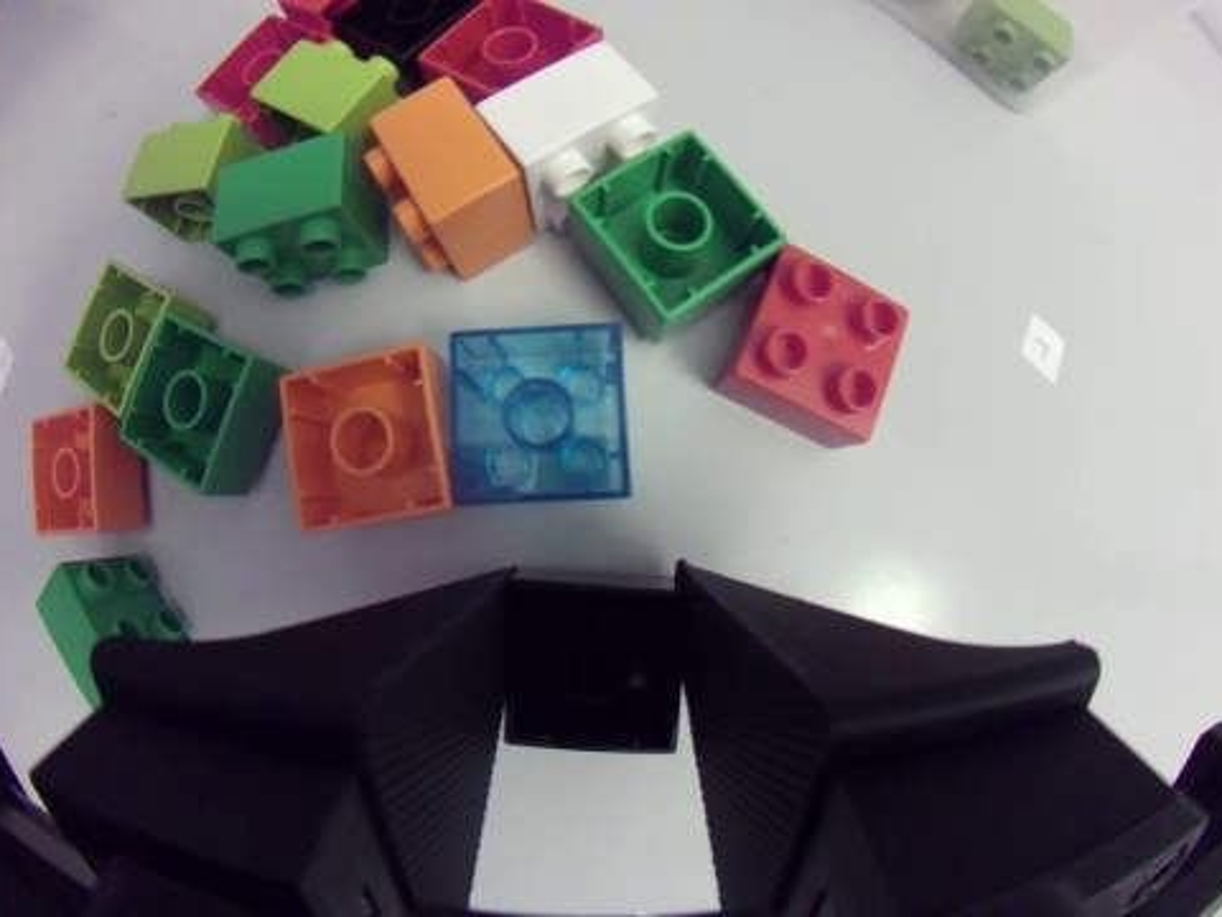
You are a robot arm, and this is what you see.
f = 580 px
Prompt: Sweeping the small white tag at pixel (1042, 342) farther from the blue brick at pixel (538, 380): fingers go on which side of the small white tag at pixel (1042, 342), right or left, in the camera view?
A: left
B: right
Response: A

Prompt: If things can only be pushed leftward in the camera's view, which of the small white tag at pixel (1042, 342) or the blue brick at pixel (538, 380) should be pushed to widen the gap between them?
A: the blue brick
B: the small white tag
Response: A

